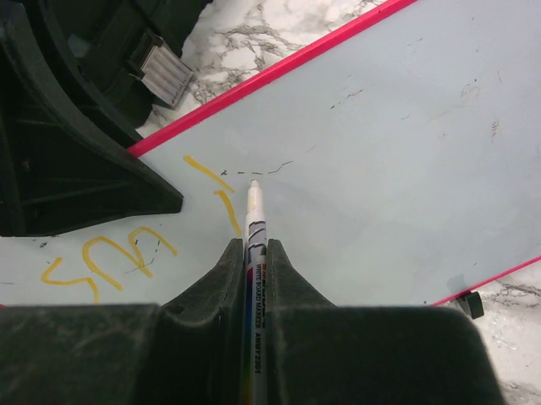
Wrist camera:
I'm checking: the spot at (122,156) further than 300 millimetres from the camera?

No

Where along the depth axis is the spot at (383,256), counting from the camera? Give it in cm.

It's about 27 centimetres away.

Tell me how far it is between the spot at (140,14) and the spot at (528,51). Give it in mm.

Looks like 413 millimetres.

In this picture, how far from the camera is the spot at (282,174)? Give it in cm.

20 centimetres from the camera.

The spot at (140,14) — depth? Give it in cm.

The camera is 41 centimetres from the spot at (140,14).

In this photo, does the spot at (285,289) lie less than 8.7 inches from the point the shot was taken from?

Yes

